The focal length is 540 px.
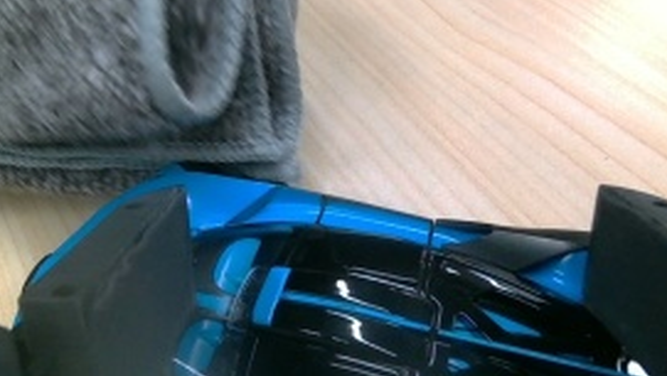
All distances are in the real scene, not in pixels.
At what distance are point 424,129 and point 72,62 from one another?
0.096m

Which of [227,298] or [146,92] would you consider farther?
[146,92]

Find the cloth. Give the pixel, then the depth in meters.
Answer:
(104, 52), 0.113 meters

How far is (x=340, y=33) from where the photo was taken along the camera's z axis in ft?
0.635

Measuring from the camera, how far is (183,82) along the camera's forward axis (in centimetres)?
11.9

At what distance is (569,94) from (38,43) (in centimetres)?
14.6

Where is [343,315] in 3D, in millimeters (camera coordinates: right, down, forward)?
(2, 20, 82)

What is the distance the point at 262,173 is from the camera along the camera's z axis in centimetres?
13.5

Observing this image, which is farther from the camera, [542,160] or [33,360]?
[542,160]

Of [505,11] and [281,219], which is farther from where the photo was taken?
[505,11]

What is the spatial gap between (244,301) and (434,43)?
0.423 feet

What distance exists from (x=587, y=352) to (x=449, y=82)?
0.111 meters

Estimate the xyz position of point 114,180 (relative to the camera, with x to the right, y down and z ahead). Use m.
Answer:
(-0.057, -0.002, 0.141)

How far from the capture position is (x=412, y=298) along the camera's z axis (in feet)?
0.281

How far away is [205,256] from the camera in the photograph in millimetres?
104

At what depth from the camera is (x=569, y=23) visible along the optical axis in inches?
7.33

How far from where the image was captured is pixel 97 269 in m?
0.063

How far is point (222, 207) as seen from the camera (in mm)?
116
